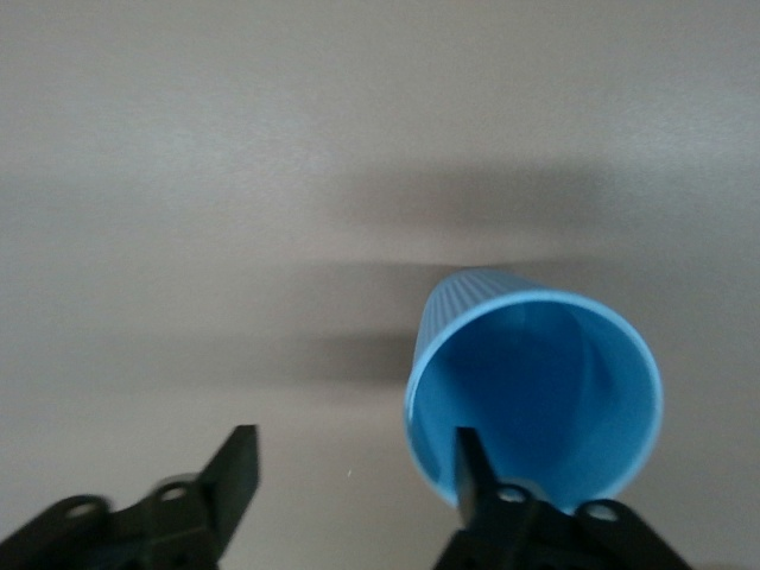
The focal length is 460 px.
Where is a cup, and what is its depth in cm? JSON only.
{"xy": [531, 365], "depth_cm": 23.1}
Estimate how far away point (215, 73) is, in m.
0.213
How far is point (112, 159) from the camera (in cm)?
22.3
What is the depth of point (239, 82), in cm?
21.4
